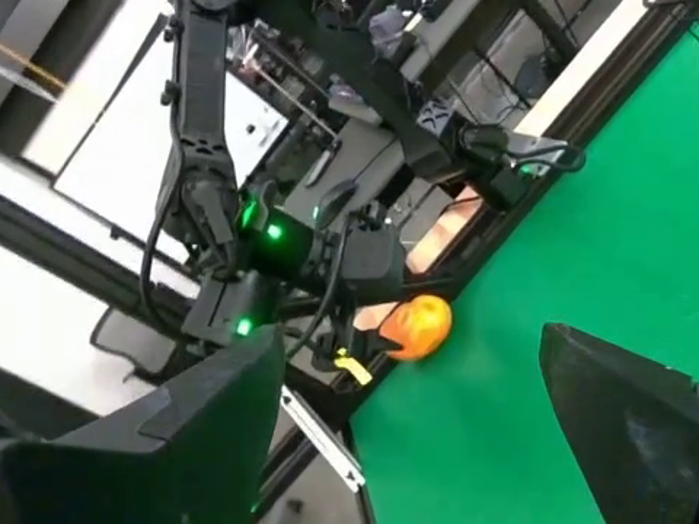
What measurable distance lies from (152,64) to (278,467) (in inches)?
116.91

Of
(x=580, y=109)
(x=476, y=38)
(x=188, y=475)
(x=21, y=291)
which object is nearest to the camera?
(x=188, y=475)

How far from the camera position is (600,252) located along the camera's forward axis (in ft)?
1.490

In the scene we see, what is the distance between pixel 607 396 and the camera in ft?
0.259

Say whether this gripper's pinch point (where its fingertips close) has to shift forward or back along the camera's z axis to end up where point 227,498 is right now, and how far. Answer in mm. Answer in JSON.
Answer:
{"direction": "back", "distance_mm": 32}

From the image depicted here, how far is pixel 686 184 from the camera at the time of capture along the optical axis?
16.36 inches

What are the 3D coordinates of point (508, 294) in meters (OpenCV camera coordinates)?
(0.183, 0.037, 0.531)

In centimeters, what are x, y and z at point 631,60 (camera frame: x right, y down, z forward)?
(35.6, -25.5, 57.5)

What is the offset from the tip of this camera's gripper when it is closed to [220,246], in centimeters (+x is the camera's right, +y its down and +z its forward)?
(-12.0, -3.1, 27.8)

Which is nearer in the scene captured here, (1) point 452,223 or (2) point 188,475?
(2) point 188,475

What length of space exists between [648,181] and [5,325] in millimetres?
3154

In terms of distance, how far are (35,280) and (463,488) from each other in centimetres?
297.6

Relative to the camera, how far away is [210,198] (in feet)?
1.258

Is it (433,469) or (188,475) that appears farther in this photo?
(433,469)

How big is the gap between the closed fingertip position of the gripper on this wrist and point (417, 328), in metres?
0.447

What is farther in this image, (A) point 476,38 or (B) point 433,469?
(A) point 476,38

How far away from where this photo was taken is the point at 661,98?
0.508 metres

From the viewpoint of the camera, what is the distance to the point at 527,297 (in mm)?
503

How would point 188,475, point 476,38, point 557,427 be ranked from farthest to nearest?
1. point 476,38
2. point 557,427
3. point 188,475

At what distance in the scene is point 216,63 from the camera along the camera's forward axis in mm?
427

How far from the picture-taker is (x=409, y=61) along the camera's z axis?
0.907m

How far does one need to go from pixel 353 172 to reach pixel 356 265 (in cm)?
67.4

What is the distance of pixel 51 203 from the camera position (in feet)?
10.062

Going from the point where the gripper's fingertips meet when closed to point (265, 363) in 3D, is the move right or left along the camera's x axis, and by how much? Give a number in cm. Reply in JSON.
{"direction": "left", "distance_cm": 3.3}

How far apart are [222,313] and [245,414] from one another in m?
0.325

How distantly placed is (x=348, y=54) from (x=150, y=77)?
115.37 inches

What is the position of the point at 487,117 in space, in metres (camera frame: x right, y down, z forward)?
(0.830, -0.872, 2.799)
